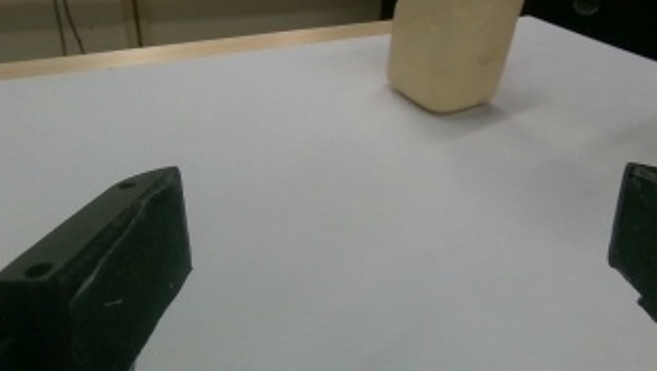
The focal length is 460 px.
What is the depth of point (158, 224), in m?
0.080
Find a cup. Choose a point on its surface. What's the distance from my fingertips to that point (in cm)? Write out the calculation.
Where the fingertips would meet: pixel (393, 184), depth ≈ 11.4 cm
Cup: pixel (455, 32), depth ≈ 34.1 cm
Forward = object depth - fingertip depth = 34.1 - 11.4 = 22.7 cm
Right of the fingertips ≈ 6.6 cm
Down from the fingertips ≈ -9.8 cm
Straight-line distance = √(forward² + right² + down²) = √(22.7² + 6.6² + (-9.8)²) = 25.6 cm
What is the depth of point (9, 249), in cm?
21.8
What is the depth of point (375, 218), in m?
0.267
